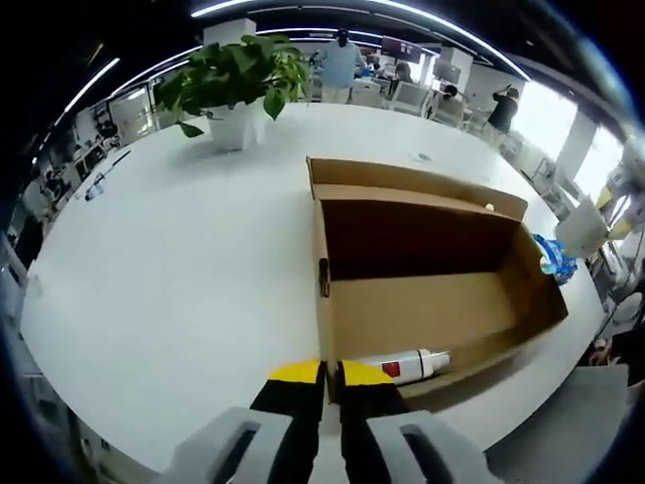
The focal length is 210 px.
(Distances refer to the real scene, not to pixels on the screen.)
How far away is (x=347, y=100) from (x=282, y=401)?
9.816 ft

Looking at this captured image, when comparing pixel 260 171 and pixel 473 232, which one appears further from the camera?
pixel 260 171

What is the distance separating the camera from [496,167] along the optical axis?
23.34 inches

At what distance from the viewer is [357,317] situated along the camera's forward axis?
0.689 ft

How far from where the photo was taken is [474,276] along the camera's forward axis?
0.26m

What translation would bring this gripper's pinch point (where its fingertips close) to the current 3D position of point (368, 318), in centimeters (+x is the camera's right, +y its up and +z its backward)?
(3.9, -0.6, -8.6)

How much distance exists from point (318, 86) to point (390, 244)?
290.5 centimetres

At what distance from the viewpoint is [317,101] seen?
222.0cm

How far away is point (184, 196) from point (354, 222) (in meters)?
0.33

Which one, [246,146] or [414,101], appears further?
[414,101]

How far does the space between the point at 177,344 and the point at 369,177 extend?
34.7 centimetres

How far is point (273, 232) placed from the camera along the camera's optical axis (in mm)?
274

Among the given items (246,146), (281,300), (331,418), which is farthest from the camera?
(246,146)

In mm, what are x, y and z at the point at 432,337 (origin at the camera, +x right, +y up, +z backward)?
(108, -80, -201)

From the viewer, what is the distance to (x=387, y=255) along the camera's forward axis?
0.781ft

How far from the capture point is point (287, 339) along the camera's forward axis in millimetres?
195

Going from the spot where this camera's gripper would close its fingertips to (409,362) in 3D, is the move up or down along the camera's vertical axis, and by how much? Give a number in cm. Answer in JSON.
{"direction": "down", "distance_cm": 3.4}

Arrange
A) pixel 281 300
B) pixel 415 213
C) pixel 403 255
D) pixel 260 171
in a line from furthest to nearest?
pixel 260 171, pixel 403 255, pixel 281 300, pixel 415 213

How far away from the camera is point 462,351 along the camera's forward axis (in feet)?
0.62

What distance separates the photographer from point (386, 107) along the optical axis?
6.654 feet

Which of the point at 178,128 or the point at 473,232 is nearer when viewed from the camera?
the point at 473,232

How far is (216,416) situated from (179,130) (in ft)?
3.24

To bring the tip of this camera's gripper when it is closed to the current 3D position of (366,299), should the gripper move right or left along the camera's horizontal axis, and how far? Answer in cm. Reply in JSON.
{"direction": "right", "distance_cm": 3.9}

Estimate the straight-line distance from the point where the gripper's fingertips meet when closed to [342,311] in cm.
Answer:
8.9

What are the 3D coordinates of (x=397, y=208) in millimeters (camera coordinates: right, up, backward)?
(61, 51, -188)

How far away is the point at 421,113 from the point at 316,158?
2.63 m

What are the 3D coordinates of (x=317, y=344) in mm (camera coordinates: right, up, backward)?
(-14, -78, -194)
